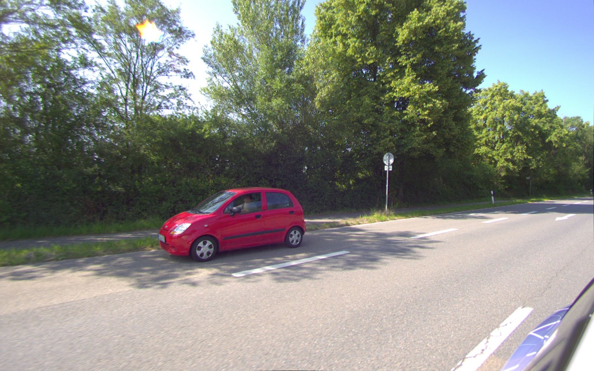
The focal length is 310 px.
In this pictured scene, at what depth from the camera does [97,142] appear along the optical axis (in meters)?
12.2

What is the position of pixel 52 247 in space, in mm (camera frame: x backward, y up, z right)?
(-7420, -1526, -5804)

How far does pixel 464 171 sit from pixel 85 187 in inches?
1206

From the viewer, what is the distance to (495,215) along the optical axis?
1591cm

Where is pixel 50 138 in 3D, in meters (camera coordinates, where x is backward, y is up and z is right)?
(-11.91, 1.63, -9.41)

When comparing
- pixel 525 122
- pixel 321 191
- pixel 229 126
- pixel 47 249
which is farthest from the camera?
pixel 525 122

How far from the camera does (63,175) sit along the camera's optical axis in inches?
439

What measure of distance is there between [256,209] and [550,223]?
41.2ft

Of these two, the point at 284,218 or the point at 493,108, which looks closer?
the point at 284,218

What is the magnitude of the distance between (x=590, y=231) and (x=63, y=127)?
19687 mm

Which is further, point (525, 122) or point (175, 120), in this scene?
point (525, 122)

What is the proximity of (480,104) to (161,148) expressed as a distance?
136ft

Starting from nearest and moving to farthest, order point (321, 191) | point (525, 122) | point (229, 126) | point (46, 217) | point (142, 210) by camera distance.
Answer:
1. point (46, 217)
2. point (142, 210)
3. point (229, 126)
4. point (321, 191)
5. point (525, 122)

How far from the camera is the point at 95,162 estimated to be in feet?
41.6

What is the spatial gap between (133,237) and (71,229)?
258 cm

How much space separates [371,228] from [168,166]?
349 inches

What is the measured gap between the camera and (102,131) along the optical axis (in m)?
14.3

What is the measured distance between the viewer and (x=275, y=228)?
731 cm

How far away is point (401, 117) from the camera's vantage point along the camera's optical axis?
18.8 m

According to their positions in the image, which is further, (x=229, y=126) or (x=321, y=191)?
(x=321, y=191)

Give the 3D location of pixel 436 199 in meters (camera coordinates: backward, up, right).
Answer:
(-26.72, -1.45, 12.53)

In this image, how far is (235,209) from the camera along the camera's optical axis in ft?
22.1

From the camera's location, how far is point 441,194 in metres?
27.7
